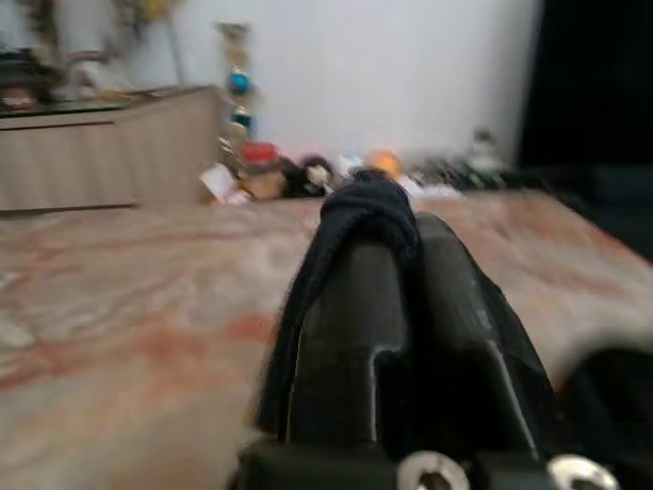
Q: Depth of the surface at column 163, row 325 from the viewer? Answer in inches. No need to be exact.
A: The surface at column 163, row 325 has a depth from the camera of 14 in.
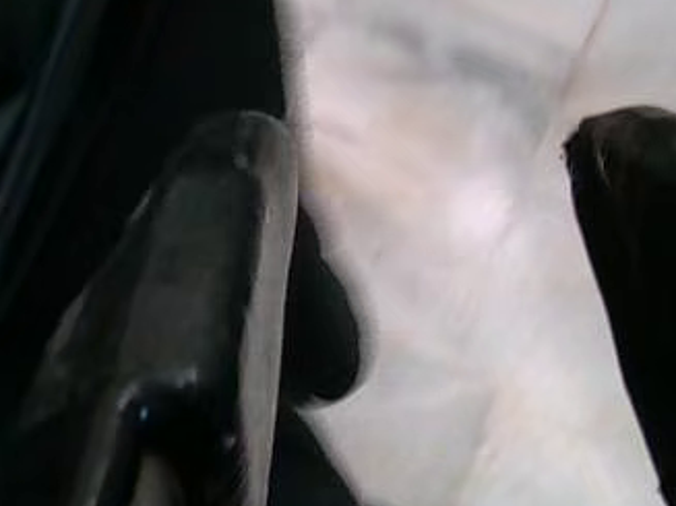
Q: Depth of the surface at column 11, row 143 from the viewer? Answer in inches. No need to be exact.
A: The surface at column 11, row 143 has a depth from the camera of 5 in.
